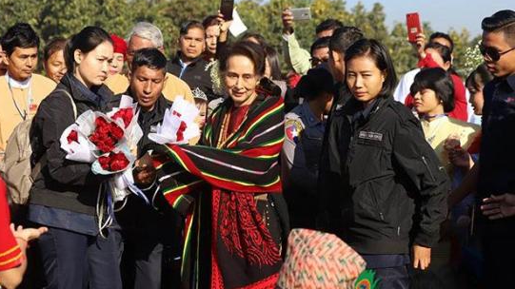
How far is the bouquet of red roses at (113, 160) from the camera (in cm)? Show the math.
Edge pixels: (91, 169), (134, 156)
Physical size ≈ 26.6 cm
Size in pixels = sqrt((134 - 91)^2 + (169 - 156)^2) = 45 px
Focal length ≈ 900 px
Depth = focal length * physical size / size in pixels = 900 * 26.6 / 45 = 532.0 cm
